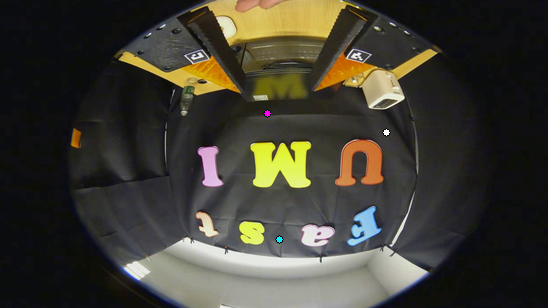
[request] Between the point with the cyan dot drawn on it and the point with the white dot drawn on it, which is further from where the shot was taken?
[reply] The point with the cyan dot drawn on it, by depth.
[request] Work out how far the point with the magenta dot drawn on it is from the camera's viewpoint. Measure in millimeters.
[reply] I'd estimate 719 mm.
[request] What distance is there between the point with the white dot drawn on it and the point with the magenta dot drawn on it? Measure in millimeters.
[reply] About 691 mm apart.
